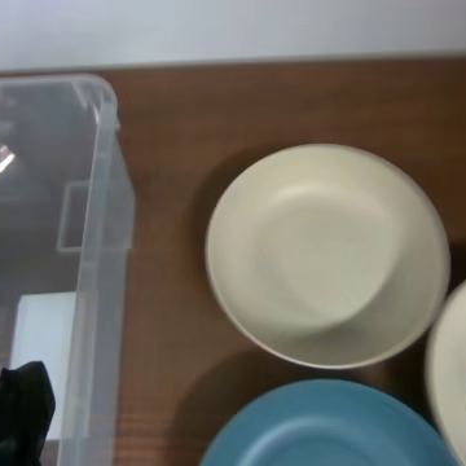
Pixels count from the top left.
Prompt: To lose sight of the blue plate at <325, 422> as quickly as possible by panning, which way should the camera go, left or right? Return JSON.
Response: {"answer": "left"}

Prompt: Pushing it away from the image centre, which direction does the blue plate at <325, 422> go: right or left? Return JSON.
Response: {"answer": "right"}

